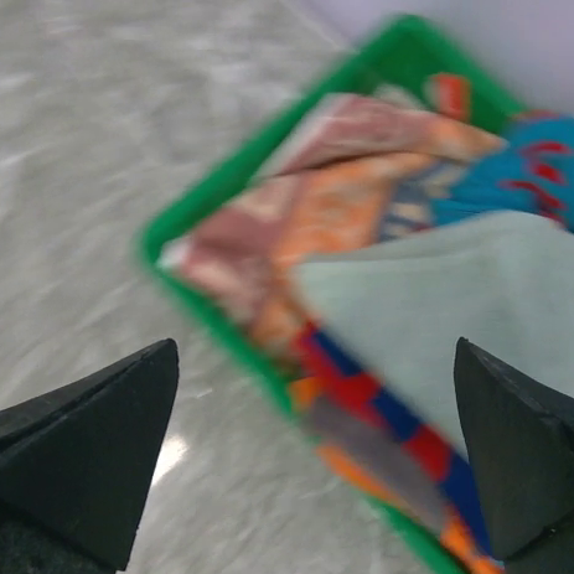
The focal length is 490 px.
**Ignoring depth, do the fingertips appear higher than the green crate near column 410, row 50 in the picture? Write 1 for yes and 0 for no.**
0

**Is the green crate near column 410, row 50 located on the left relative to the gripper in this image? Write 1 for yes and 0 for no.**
0

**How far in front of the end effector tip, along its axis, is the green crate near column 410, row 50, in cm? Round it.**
about 26 cm

